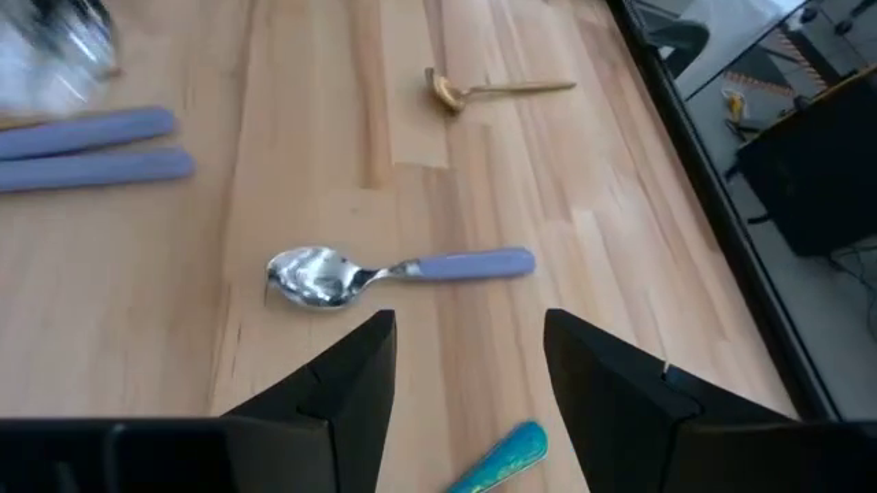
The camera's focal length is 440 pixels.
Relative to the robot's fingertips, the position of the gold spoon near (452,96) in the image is higher.
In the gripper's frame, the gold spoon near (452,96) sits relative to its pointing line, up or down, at 5cm up.
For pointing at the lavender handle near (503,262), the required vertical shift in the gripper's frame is down.
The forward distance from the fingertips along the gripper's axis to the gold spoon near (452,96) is 25cm.
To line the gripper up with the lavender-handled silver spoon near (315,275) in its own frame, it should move 7cm left and 4cm down.
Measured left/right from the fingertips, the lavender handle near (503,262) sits 3cm right.
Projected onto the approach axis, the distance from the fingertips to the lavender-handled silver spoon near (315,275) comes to 11cm.
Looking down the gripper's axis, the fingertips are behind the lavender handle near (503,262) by 16cm.
